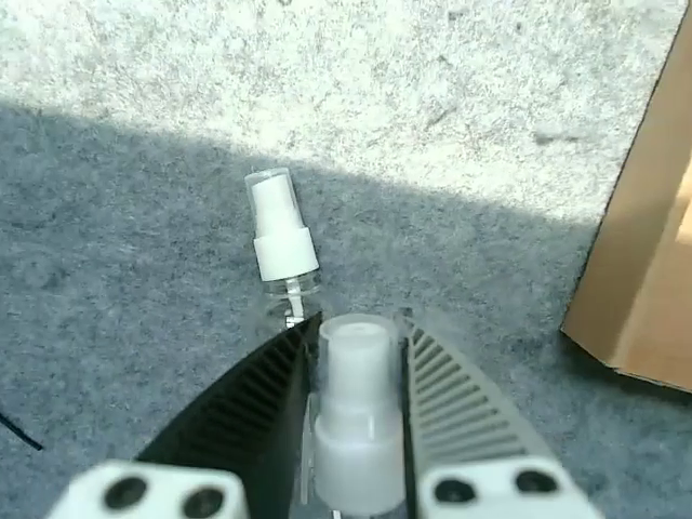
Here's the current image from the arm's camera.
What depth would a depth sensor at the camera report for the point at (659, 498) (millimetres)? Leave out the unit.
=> 227
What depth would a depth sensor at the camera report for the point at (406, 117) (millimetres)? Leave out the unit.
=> 188
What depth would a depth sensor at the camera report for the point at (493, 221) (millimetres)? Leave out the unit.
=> 197
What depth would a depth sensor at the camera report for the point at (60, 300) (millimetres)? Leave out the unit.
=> 214
